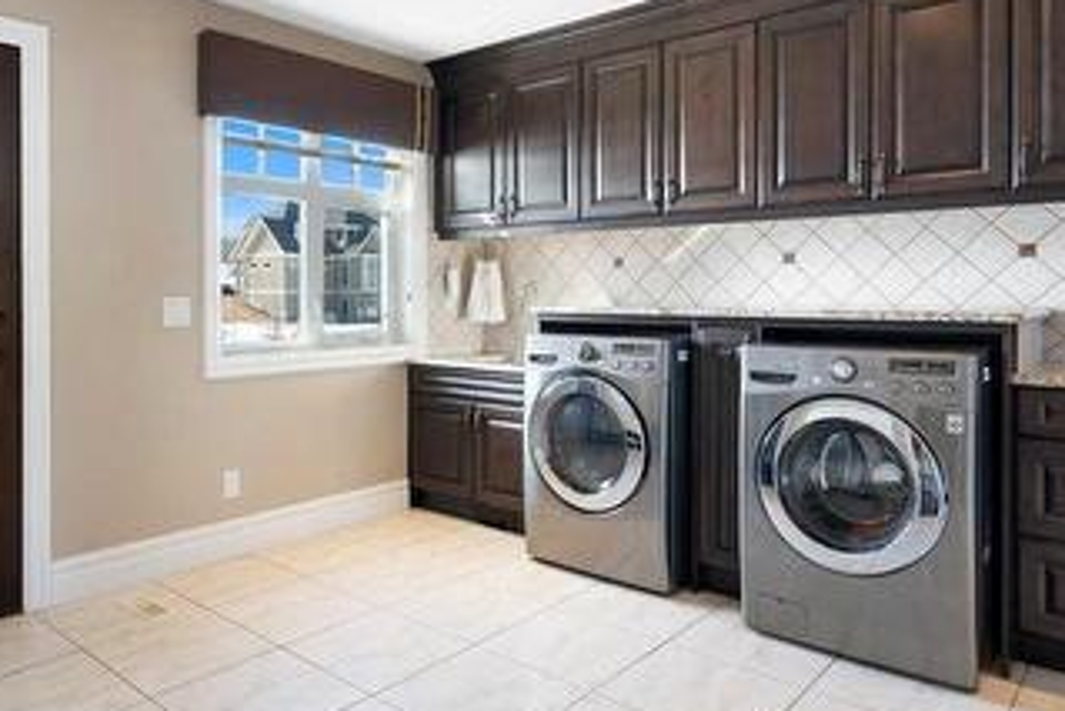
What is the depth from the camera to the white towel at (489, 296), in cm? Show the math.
Edges: (486, 258), (486, 325)
True size parallel to the image plane ≈ 36.5 cm
Apparent size = 325 − 258 = 67 px
Focal length ≈ 800 px
Distance from the camera = focal length × true size ÷ apparent size = 800 × 36.5 ÷ 67 = 435.8 cm
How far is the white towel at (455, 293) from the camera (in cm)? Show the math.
Edges: (460, 260), (455, 318)
True size parallel to the image plane ≈ 32.0 cm
Apparent size = √((460 − 455)² + (318 − 260)²) = 58 px
Distance from the camera = focal length × true size ÷ apparent size = 800 × 32.0 ÷ 58 = 441.4 cm
